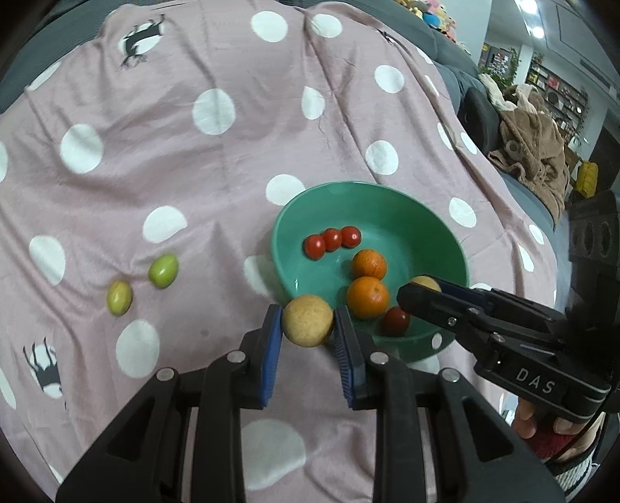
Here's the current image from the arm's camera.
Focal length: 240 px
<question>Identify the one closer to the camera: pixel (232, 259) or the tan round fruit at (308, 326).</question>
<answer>The tan round fruit at (308, 326)</answer>
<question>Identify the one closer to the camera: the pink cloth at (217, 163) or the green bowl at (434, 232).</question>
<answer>The green bowl</answer>
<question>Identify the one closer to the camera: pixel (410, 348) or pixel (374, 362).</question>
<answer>Pixel (374, 362)</answer>
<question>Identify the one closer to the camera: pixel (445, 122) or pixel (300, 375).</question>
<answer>Pixel (300, 375)</answer>
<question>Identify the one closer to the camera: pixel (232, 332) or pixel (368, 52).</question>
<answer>Pixel (232, 332)</answer>
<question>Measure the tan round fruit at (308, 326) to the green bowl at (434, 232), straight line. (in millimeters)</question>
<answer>231 millimetres</answer>
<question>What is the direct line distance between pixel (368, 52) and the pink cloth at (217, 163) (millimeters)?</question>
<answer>386 millimetres</answer>
